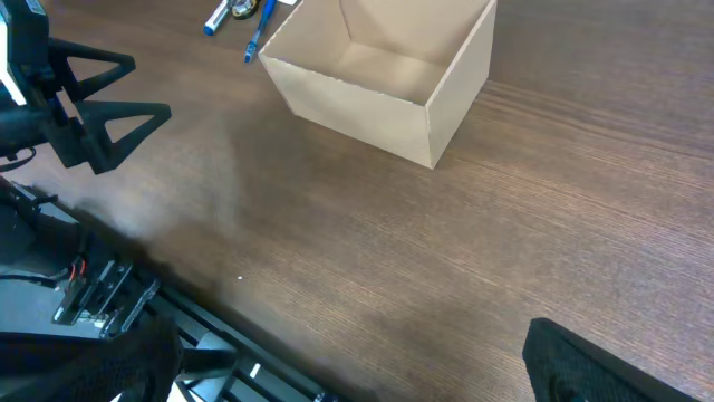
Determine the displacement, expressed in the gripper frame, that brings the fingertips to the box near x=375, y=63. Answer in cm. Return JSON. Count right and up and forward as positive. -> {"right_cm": 2.4, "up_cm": 3.8, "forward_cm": 42.0}
